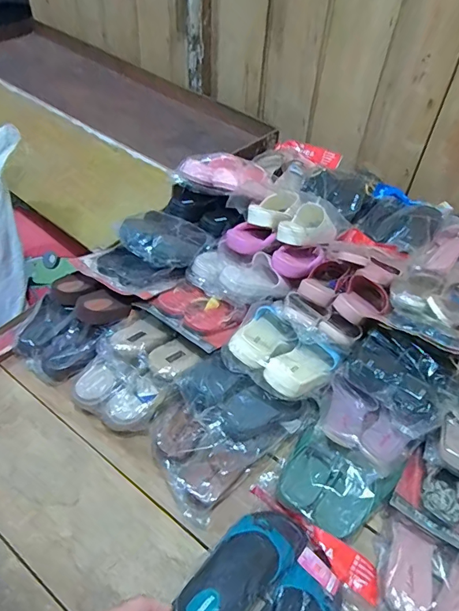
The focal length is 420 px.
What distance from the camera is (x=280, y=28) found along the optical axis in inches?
55.39

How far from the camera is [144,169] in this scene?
131.2cm

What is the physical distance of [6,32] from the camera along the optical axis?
2162 millimetres

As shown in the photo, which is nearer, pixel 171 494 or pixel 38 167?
pixel 171 494

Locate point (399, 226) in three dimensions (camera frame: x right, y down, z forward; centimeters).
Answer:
(45.0, -20.5, 112.3)

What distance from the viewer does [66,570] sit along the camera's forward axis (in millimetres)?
613

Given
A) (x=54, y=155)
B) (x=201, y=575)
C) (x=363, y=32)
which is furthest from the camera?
(x=54, y=155)

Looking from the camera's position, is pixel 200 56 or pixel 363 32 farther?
pixel 200 56

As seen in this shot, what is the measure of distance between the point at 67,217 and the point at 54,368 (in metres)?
0.63

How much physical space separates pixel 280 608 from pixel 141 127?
1.54 meters

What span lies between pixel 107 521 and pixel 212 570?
20.6 cm

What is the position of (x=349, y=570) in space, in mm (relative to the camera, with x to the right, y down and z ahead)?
(180, 401, 608)

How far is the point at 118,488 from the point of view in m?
0.69

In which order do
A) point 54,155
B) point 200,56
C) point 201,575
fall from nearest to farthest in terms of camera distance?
point 201,575
point 54,155
point 200,56

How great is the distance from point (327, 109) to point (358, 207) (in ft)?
1.51

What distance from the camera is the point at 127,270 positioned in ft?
3.05

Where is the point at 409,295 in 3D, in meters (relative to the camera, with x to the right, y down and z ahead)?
(0.380, -0.017, 0.886)

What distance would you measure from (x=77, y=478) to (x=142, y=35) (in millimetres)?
1821

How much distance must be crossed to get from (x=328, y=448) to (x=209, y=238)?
1.815 ft

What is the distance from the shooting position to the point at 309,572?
0.58 m

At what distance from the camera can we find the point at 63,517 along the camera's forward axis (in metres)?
0.66

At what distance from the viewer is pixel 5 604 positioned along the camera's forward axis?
57.8 centimetres

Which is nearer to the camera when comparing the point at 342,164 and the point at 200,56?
the point at 342,164
